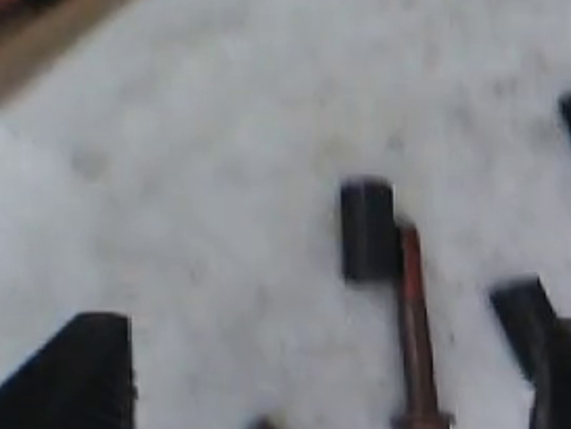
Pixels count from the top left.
Tell me how far it is between point <65, 227> and point <53, 137>. Use centimetres. Digits only. -> 3.1
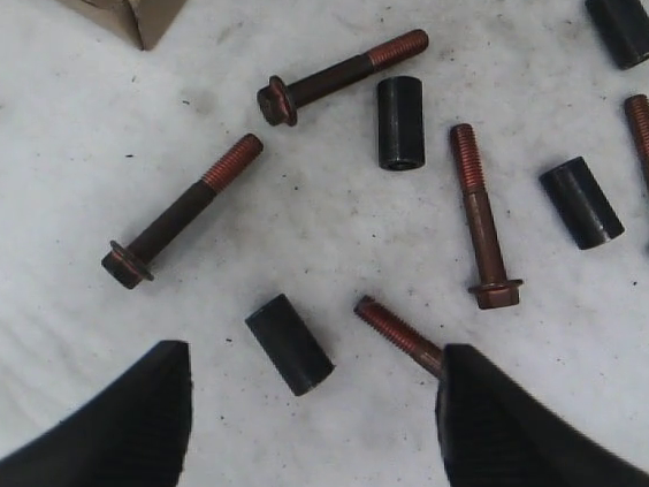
Tell me how far it is between the short black sleeve seen at <289, 343> and the rusty bolt seen at <397, 330>. Use centimetres. Digits only. -> 4.1
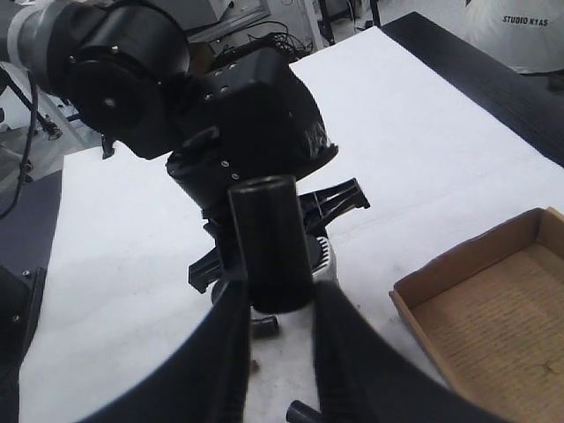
Tell me how far it is between point <404, 181> and the black held sleeve seen at <264, 237>. Use centimetres. Digits only. -> 40.2
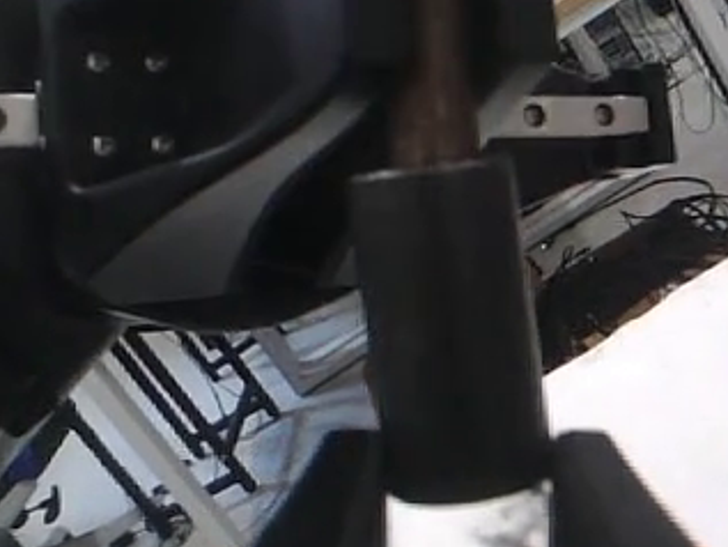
Tell me how far it is between point <214, 387> and the held sleeve seen at <451, 327>. Use centimetres. Digits only. -> 303.4
